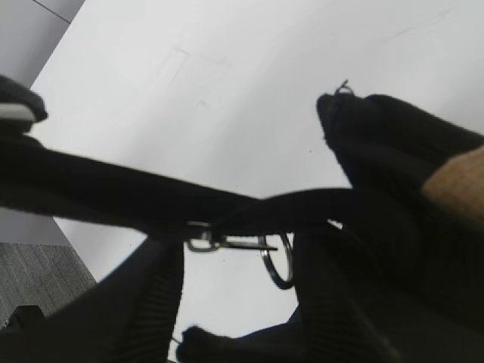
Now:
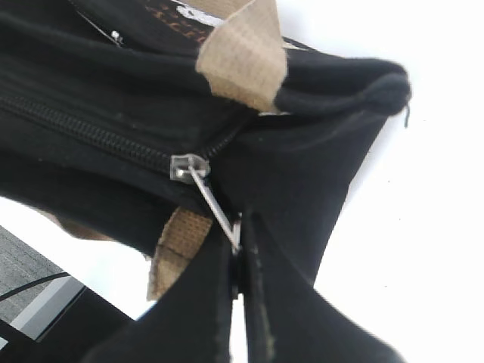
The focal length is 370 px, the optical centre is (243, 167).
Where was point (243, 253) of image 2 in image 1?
on the gripper
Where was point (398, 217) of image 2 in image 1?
out of view
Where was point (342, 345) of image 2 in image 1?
on the gripper
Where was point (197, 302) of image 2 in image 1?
on the gripper
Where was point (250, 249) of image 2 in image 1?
on the gripper
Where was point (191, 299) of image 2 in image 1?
on the gripper
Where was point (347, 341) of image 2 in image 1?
on the gripper
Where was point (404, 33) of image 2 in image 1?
out of view
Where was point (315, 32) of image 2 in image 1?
out of view
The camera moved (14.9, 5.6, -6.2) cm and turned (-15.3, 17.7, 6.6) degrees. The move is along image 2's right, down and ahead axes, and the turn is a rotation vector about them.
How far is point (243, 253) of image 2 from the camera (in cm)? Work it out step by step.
Same point in image 1: it moves with the camera, so can't triangulate
Depth ≈ 10.2 cm
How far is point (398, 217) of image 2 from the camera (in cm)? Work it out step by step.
Same point in image 1: out of view, so can't triangulate
Depth ≈ 29.5 cm
